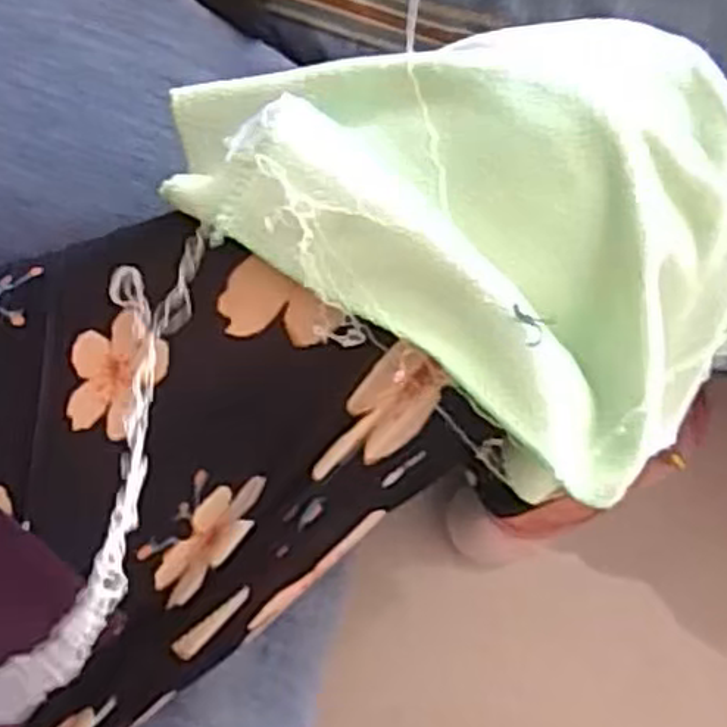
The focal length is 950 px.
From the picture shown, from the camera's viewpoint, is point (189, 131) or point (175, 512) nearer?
point (175, 512)

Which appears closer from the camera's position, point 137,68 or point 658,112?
point 658,112

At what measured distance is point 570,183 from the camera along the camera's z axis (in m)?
0.307

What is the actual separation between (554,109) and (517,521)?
1.381 ft

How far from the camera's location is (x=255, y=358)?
317 millimetres

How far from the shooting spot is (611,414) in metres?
0.317

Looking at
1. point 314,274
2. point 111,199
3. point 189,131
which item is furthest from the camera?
point 111,199

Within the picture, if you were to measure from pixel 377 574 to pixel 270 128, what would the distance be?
828 millimetres

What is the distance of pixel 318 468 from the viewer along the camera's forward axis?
0.323 meters

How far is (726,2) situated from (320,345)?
275 millimetres

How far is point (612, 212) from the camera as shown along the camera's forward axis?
0.306m

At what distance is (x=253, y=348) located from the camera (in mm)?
317

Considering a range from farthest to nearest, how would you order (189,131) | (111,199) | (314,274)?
(111,199), (189,131), (314,274)

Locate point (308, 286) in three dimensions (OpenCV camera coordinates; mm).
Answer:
(-18, -25, 303)

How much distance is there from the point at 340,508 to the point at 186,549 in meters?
0.055

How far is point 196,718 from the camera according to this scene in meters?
0.415

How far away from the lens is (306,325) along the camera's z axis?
31.3 cm

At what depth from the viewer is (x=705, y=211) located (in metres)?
0.319

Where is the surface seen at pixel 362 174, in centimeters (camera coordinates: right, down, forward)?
(-0.1, -6.2, 30.4)

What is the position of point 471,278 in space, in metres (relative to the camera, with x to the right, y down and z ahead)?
(0.033, -0.027, 0.297)

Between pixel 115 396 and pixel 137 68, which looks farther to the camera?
pixel 137 68

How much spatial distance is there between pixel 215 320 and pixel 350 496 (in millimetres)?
79

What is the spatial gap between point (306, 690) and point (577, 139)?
292 millimetres
